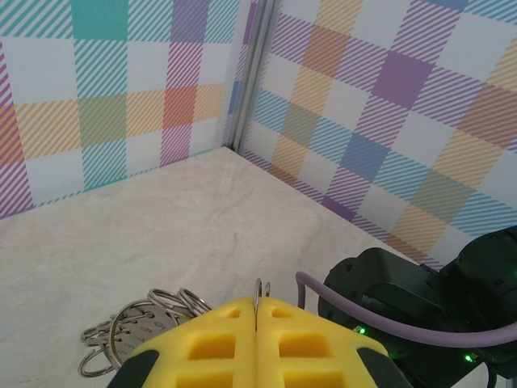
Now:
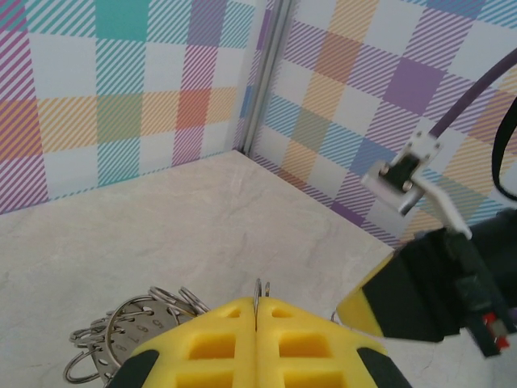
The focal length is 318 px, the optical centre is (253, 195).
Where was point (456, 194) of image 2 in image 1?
[446, 187]
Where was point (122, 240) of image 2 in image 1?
[110, 246]
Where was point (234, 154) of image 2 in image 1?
[224, 151]
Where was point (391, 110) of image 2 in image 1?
[380, 104]
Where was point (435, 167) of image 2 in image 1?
[425, 161]
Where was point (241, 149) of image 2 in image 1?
[231, 146]
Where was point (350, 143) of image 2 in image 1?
[339, 138]
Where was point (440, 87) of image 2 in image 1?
[429, 81]
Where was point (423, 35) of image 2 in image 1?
[411, 27]
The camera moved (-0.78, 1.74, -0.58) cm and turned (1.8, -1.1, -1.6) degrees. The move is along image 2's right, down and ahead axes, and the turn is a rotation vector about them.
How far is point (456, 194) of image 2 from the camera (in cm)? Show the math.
Same point in image 1: (446, 187)
Lens distortion: small
Without the rotation = (446, 187) rotated by (-1.8, 1.1, 1.6) degrees = (454, 202)
Parallax in y = 202 - 194 = 8 px, too small to triangulate
Depth ≈ 63.2 cm
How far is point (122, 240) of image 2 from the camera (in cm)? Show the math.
Same point in image 1: (110, 246)
Lens distortion: small
Without the rotation = (110, 246) rotated by (-1.8, 1.1, 1.6) degrees = (115, 252)
Parallax in y = 252 - 240 = 12 px
Pixels from centre = 252 - 195 = 57 px
Depth = (focal length · move down - pixels from centre · move ahead) / parallax = (318 · 1.74 - 57 · (-0.58)) / 12 = (553.32 - (-33.06)) / 12 = 586.38 / 12 = 48.9 cm
